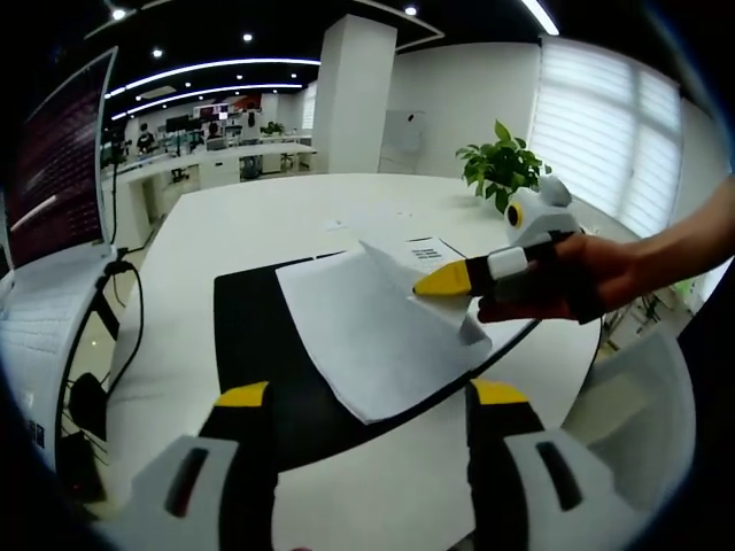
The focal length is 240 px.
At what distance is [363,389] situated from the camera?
0.754ft

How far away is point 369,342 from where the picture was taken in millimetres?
284

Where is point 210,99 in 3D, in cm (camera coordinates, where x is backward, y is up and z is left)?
(-430.6, 498.9, 450.0)

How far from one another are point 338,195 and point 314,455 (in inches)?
29.66

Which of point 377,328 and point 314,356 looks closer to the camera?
point 314,356

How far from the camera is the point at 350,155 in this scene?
9.000 ft

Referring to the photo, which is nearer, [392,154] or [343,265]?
[343,265]

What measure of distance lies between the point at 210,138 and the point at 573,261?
4591 millimetres

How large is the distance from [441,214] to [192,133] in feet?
18.57

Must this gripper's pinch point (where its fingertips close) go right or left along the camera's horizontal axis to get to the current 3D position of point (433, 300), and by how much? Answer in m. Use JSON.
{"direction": "right", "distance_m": 0.053}

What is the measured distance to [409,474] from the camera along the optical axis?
6.33 inches

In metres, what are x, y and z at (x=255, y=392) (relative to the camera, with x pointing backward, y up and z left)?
(-0.089, -0.051, 0.050)

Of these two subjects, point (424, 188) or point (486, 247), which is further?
point (424, 188)

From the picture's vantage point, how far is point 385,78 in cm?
226.4

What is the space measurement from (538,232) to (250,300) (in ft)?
1.21

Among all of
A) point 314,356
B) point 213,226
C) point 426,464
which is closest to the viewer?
point 426,464

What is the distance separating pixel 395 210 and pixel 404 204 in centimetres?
8.2

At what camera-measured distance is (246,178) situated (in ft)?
12.79

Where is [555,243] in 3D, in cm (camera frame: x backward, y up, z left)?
(-16.9, 2.9, -16.5)

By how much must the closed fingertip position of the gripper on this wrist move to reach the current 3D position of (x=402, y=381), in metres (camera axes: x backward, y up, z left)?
(-0.125, -0.055, -0.031)

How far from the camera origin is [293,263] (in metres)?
0.41

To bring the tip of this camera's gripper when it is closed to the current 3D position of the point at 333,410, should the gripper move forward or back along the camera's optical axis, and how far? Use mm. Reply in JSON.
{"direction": "forward", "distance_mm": 96}

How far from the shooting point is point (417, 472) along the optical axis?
16.3cm

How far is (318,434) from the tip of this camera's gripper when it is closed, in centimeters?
12.6

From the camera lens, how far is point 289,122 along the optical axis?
6211mm

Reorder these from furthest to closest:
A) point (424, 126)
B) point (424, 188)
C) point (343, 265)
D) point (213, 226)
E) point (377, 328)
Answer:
point (424, 126) → point (424, 188) → point (213, 226) → point (343, 265) → point (377, 328)

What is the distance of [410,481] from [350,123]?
3.07 meters
